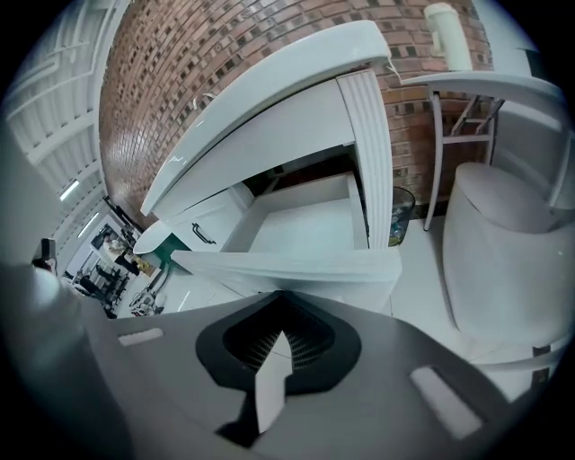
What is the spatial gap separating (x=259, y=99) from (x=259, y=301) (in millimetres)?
243

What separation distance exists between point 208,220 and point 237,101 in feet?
1.282

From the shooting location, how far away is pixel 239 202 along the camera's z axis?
13.72 inches

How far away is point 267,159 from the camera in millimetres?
245

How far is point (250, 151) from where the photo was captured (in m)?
0.239

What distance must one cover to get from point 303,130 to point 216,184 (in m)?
0.250

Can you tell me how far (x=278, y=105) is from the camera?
0.556 feet

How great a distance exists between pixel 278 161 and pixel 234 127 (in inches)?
3.99

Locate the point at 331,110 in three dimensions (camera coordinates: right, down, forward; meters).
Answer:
(0.065, -0.168, 0.158)

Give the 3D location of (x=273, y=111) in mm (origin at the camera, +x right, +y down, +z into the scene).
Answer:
(-20, -179, 178)

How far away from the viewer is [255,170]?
268 mm

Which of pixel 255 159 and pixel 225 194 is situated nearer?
pixel 255 159

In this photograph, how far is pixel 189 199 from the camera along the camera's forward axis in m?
0.393

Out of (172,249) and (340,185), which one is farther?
(172,249)

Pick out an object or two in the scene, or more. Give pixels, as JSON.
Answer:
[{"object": "drawer", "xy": [305, 221]}]

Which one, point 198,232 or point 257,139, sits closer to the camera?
point 257,139

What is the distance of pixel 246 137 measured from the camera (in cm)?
21.8

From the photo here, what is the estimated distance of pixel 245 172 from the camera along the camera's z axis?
27.8cm
